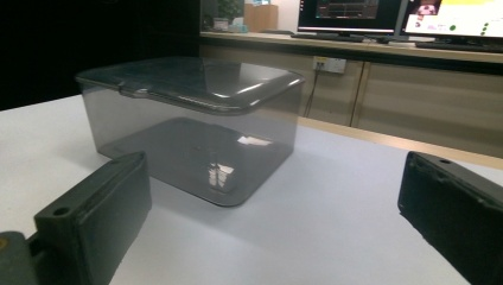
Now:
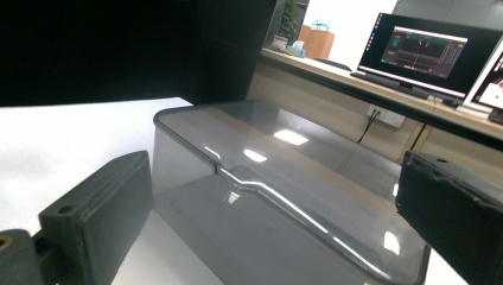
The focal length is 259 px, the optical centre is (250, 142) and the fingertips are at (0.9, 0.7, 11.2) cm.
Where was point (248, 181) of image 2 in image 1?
[140, 89]
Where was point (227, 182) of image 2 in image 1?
[129, 96]
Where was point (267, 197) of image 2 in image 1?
[154, 93]
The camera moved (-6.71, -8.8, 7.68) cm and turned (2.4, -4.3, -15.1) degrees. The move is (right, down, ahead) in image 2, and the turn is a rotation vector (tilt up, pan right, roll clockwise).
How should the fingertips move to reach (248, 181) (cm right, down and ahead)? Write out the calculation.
Match in image 1: (140, 89)
Lens distortion: small
Corrected for the turn = (140, 89) rotated by (-2.4, 4.3, 15.1) degrees = (178, 78)
Parallax in y = 78 − 181 = -103 px
Pixels from centre = 78 − 142 = -64 px
Depth = (focal length × move down − pixels from centre × move ahead) ÷ parallax = (259 × (-8.8) − (-64) × 7.68) ÷ (-103) = (-2279.2 − (-491.52)) ÷ (-103) = -1787.68 ÷ (-103) = 17.4 cm
Right of the camera = (x − centre x) × depth ÷ focal length = (248 − 250) × 17.4 ÷ 259 = -0.1 cm
Down from the camera = (y − centre y) × depth ÷ focal length = (181 − 142) × 17.4 ÷ 259 = 2.6 cm
From the fingertips = (right, down, depth) − fingertips = (-0.1, 2.6, 17.4) − (0.9, 0.7, 11.2) = (-1.0, 1.9, 6.2) cm
Would closing now pinch that exact spot? no
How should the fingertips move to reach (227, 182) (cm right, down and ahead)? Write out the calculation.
Match in image 1: (129, 96)
Lens distortion: small
Corrected for the turn = (129, 96) rotated by (-2.4, 4.3, 15.1) degrees = (167, 82)
Parallax in y = 82 − 182 = -100 px
Pixels from centre = 82 − 142 = -60 px
Depth = (focal length × move down − pixels from centre × move ahead) ÷ parallax = (259 × (-8.8) − (-60) × 7.68) ÷ (-100) = (-2279.2 − (-460.8)) ÷ (-100) = -1818.4 ÷ (-100) = 18.2 cm
Right of the camera = (x − centre x) × depth ÷ focal length = (227 − 250) × 18.2 ÷ 259 = -1.6 cm
Down from the camera = (y − centre y) × depth ÷ focal length = (182 − 142) × 18.2 ÷ 259 = 2.8 cm
From the fingertips = (right, down, depth) − fingertips = (-1.6, 2.8, 18.2) − (0.9, 0.7, 11.2) = (-2.5, 2.1, 7.0) cm
Would closing now pinch that exact spot? no
